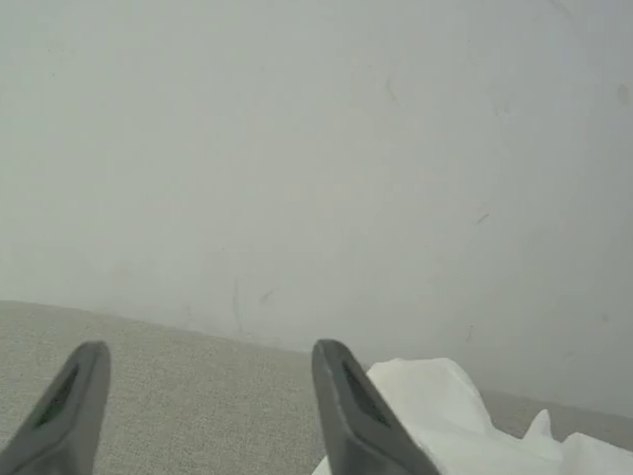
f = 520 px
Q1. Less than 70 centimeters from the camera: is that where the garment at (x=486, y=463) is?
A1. Yep

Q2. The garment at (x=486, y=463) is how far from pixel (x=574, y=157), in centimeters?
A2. 33.0 centimeters

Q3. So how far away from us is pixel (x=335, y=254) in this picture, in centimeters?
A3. 57.7 centimeters

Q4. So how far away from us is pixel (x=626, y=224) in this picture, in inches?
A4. 21.8 inches

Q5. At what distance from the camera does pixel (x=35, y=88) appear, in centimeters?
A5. 52.5 centimeters

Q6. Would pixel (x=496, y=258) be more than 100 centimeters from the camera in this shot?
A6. Nope

